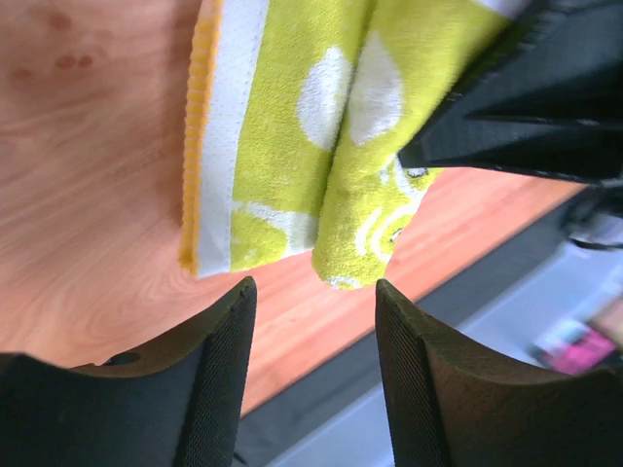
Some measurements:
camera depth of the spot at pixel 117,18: 10.9 centimetres
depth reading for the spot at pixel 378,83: 13.2 centimetres
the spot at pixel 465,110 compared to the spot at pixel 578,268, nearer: The spot at pixel 465,110
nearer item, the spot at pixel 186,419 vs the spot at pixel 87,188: The spot at pixel 186,419
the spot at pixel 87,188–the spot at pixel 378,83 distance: 10.9 centimetres
